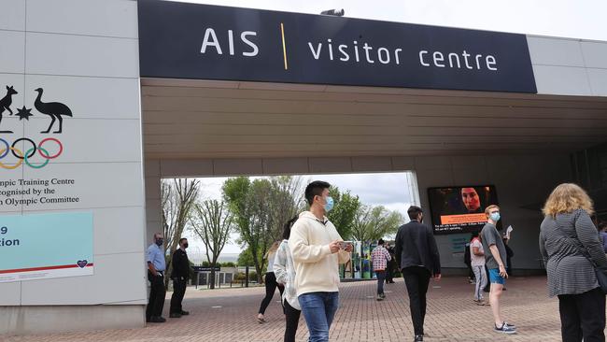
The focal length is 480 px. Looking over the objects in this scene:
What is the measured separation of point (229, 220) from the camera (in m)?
37.4

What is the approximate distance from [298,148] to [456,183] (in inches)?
274

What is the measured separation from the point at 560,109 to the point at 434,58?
5367 mm

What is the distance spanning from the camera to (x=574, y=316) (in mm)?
3906

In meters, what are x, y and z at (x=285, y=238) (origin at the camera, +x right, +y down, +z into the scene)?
(-0.20, 0.75, 5.32)

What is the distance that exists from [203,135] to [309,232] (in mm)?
10811

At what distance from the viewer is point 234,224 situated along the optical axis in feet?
122

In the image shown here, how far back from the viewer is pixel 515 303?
9.67 m

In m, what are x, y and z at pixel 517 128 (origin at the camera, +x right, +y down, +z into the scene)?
(6.97, -1.38, 15.72)

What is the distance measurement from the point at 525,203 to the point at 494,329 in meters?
15.0

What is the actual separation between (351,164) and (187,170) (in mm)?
5999

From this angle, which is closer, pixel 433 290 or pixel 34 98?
pixel 34 98

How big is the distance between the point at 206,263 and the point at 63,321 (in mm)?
34047

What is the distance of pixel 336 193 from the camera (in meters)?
45.3

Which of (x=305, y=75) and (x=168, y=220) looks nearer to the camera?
(x=305, y=75)

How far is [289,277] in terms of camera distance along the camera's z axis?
416cm

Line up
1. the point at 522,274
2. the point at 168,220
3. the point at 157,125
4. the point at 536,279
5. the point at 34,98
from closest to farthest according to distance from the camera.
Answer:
the point at 34,98, the point at 157,125, the point at 536,279, the point at 522,274, the point at 168,220

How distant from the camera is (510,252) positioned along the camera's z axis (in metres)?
14.9

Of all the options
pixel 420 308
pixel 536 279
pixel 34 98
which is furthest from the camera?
pixel 536 279

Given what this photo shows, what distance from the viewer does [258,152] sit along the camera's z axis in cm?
1650

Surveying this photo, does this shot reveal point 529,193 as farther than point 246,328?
Yes

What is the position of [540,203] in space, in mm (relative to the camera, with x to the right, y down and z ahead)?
(9517, 1295, 19422)

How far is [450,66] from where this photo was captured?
35.2 ft
